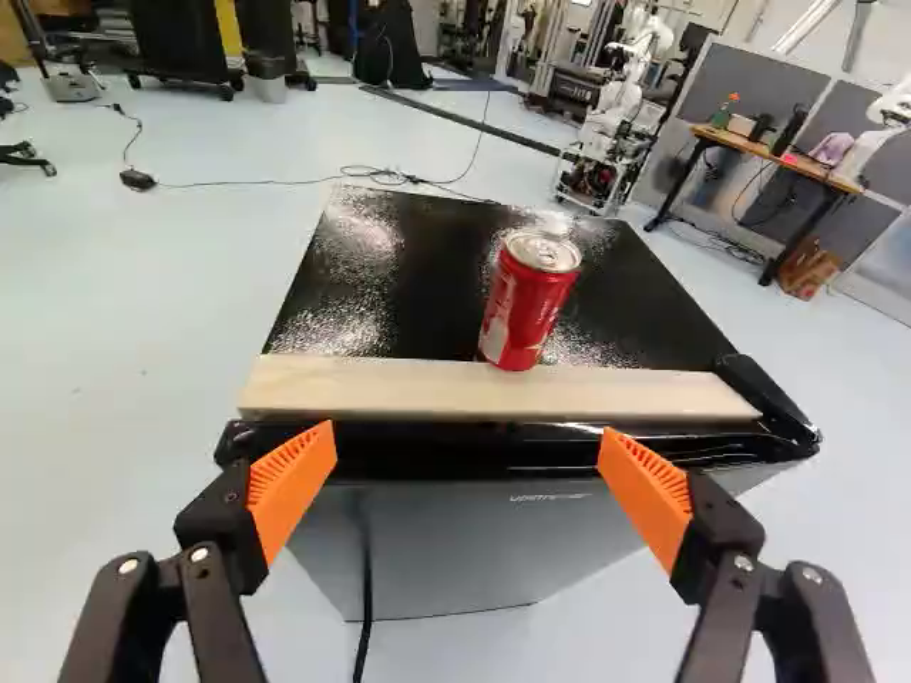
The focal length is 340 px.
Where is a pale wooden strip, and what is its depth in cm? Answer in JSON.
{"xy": [470, 390], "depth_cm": 27.2}
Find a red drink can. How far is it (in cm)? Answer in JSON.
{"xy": [530, 300], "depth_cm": 23.6}
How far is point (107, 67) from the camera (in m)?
3.440
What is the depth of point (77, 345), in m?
1.132
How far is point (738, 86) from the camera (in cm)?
241.1
